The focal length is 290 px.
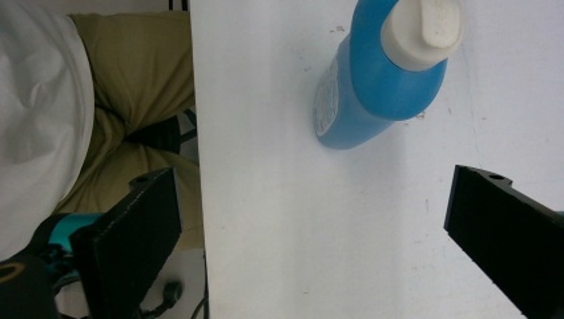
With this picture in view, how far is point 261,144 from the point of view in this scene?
0.302m

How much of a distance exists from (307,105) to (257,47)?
84 millimetres

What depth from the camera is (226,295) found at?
0.940 feet

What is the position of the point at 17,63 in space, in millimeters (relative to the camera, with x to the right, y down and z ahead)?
(-287, -106, 313)

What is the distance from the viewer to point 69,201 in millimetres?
381

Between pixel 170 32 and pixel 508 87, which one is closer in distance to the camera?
pixel 508 87

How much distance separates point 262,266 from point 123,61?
344mm

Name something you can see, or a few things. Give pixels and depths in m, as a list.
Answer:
- bottle [373,80]: 0.145 m

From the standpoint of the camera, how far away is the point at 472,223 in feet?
0.280

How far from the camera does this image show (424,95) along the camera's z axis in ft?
0.481

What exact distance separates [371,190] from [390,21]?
20.5cm

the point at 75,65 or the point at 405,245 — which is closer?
the point at 405,245

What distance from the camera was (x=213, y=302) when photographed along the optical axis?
285 mm

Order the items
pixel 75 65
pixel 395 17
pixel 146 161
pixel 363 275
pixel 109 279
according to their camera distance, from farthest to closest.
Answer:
pixel 146 161, pixel 75 65, pixel 363 275, pixel 395 17, pixel 109 279

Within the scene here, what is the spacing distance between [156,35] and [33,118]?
19.7 centimetres

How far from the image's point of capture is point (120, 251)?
6.7 cm

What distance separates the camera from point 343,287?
0.955 ft

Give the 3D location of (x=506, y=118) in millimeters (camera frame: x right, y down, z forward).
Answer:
(245, -45, 311)
